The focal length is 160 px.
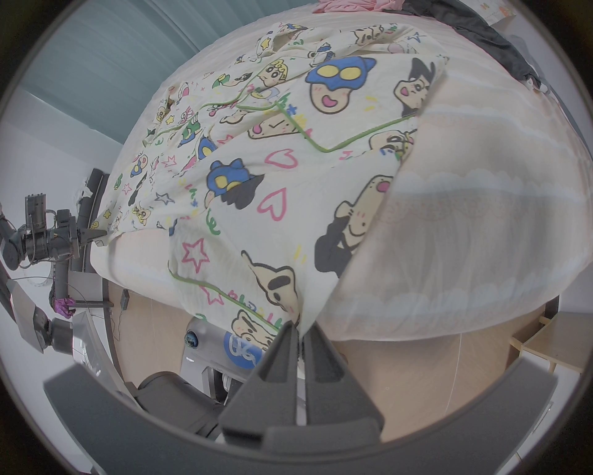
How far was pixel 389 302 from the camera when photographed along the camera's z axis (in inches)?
3.21

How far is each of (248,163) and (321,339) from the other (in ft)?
0.413

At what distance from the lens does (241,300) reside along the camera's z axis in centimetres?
10.4

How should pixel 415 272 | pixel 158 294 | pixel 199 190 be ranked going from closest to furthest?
pixel 415 272
pixel 199 190
pixel 158 294

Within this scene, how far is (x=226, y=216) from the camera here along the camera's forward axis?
0.374ft

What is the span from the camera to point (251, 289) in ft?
0.335

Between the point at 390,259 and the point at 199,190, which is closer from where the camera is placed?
the point at 390,259

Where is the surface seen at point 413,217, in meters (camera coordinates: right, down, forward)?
(0.072, -0.012, 0.084)

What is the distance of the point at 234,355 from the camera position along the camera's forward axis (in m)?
0.278

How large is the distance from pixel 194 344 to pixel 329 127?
49.0 cm

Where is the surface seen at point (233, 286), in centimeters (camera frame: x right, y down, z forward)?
(-4.4, 3.4, 10.6)

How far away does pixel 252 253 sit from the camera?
10.1 cm

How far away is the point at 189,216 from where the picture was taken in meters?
0.128

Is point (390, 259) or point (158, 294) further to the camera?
point (158, 294)

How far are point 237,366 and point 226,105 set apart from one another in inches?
17.91

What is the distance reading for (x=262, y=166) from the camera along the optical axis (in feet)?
0.367

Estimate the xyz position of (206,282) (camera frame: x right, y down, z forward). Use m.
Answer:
(-0.069, 0.035, 0.112)

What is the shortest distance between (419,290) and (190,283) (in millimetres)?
164

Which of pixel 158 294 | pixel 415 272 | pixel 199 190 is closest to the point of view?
pixel 415 272

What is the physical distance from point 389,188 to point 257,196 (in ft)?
0.285

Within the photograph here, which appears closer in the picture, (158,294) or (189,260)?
(189,260)

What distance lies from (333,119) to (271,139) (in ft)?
0.171

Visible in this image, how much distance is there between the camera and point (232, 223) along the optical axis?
4.36 inches
